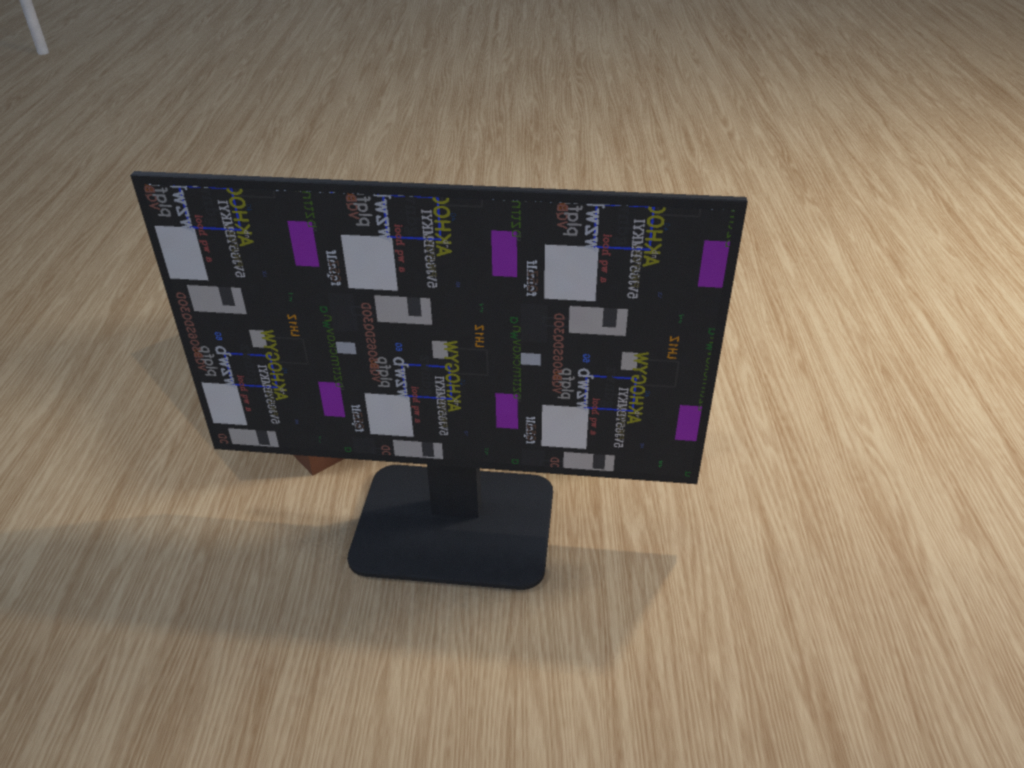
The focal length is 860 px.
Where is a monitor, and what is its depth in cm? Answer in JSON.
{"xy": [450, 345], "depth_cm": 82.8}
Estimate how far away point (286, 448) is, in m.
0.942
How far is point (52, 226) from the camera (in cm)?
157.1
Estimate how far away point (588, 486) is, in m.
1.043
